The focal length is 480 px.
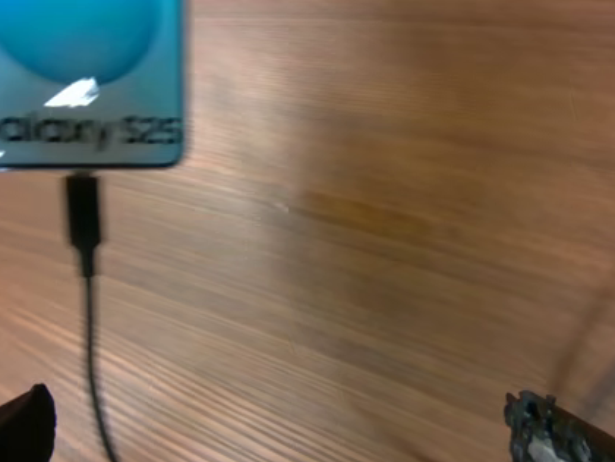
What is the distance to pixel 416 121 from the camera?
0.851ft

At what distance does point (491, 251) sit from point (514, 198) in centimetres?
2.8

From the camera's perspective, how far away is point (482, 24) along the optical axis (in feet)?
0.816

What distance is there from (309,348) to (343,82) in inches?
6.10

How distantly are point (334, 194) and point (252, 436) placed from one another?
0.519ft

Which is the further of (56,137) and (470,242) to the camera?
(470,242)

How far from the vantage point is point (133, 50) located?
14.3 centimetres

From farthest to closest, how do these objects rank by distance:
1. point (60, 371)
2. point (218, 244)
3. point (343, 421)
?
1. point (60, 371)
2. point (218, 244)
3. point (343, 421)

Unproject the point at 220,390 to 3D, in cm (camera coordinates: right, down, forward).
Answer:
(-5.6, 10.3, 30.1)

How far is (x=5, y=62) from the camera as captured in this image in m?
0.136

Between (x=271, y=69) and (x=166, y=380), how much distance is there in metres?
0.215

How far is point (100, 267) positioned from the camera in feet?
1.111

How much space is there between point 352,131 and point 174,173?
124mm

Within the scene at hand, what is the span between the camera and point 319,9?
28.1 centimetres

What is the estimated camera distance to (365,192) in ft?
0.883

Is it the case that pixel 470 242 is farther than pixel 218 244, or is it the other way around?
pixel 218 244

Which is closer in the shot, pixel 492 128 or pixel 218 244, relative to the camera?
pixel 492 128

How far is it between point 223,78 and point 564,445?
27.8cm

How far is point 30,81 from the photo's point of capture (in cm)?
13.9

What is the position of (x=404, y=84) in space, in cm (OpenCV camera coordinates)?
(5.3, -7.9, 26.2)

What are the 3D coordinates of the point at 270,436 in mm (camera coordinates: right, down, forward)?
(-23, 126, 288)

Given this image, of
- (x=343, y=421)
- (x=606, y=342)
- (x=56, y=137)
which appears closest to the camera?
(x=56, y=137)

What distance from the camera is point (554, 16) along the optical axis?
0.778 ft
